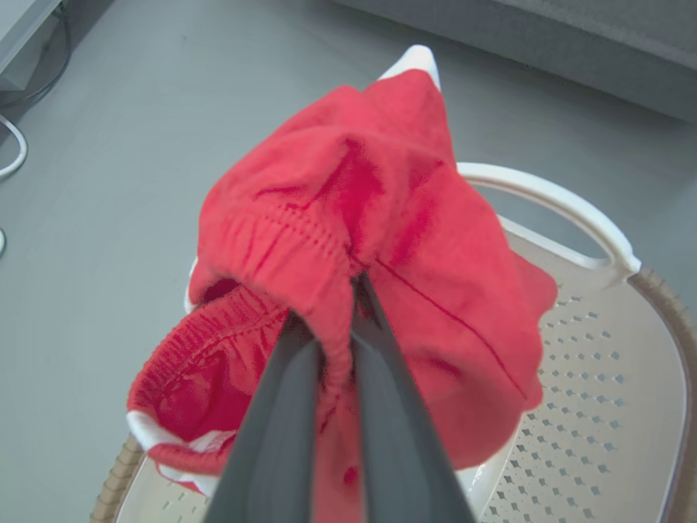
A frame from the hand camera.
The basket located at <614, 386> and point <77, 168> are 53.2 centimeters apart.
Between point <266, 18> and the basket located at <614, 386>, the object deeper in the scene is point <266, 18>.
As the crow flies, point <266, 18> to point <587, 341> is 47.8 centimeters.
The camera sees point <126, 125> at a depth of 40.3 centimeters.
